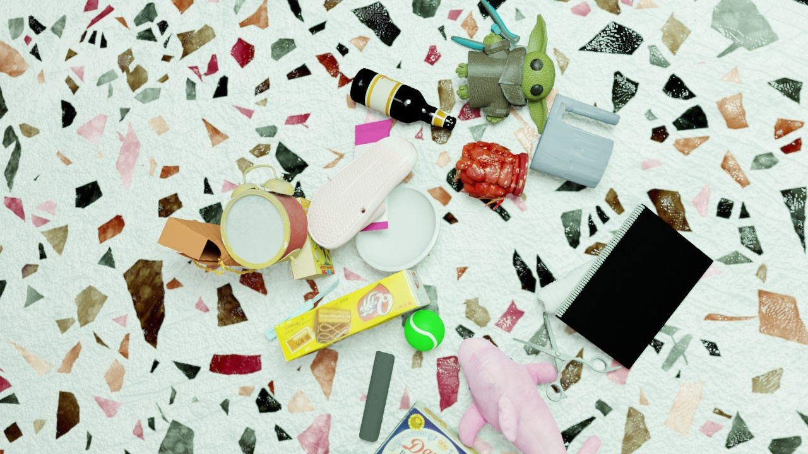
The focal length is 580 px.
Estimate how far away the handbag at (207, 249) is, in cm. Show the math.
Edges: (167, 219), (255, 270)
Real span ≈ 16.7 cm
Apparent span = sqrt((255 - 167)^2 + (270 - 219)^2) = 102 px
Distance = focal length * real span / apparent span = 580 * 16.7 / 102 = 95.0 cm
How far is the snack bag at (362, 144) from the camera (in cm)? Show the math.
Edges: (373, 121), (370, 231)
Real span ≈ 18.2 cm
Apparent span = sqrt((373 - 370)^2 + (231 - 121)^2) = 110 px
Distance = focal length * real span / apparent span = 580 * 18.2 / 110 = 96.0 cm
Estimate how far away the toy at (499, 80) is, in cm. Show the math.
Edges: (538, 15), (539, 133)
Real span ≈ 18.7 cm
Apparent span = sqrt((539 - 538)^2 + (133 - 15)^2) = 118 px
Distance = focal length * real span / apparent span = 580 * 18.7 / 118 = 91.9 cm
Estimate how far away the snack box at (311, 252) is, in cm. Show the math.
Edges: (298, 197), (314, 278)
Real span ≈ 13.7 cm
Apparent span = sqrt((314 - 298)^2 + (278 - 197)^2) = 83 px
Distance = focal length * real span / apparent span = 580 * 13.7 / 83 = 95.7 cm
